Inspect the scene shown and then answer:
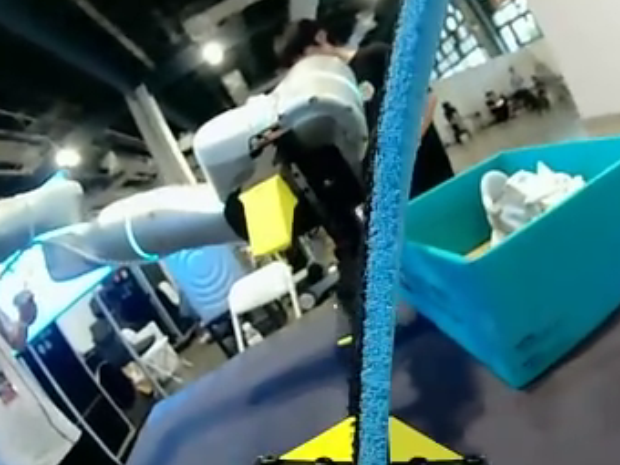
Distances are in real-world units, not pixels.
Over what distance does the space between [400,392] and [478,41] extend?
25.511 feet

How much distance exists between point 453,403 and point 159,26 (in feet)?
22.706

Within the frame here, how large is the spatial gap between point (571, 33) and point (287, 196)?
6177 mm

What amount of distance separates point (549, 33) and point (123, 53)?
22.510 feet

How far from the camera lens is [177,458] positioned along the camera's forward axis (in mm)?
529

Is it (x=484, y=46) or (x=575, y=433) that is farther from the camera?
(x=484, y=46)

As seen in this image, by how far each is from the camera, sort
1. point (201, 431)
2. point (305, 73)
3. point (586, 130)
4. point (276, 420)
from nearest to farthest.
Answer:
point (305, 73) → point (276, 420) → point (201, 431) → point (586, 130)

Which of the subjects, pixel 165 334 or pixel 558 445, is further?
pixel 165 334

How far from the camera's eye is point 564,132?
440.4 centimetres

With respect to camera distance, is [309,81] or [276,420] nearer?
[309,81]

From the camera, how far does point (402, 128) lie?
2.53 inches

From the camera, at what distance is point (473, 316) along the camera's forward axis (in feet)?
1.028

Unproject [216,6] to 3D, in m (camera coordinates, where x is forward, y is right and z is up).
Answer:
(5.674, -1.750, 3.897)

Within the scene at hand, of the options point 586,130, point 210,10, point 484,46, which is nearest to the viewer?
point 586,130

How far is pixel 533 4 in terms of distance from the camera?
444.3 centimetres

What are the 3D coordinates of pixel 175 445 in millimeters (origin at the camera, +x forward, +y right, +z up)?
(578, -254, -364)

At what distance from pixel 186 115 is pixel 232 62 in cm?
142.0

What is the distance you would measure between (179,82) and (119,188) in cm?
235.0

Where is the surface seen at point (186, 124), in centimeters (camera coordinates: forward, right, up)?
(755.0, -260.8, 226.5)

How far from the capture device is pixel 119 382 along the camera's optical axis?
3118 mm

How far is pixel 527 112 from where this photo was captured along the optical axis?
20.302 feet

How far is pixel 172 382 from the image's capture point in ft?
11.696

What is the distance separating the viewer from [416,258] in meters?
0.401
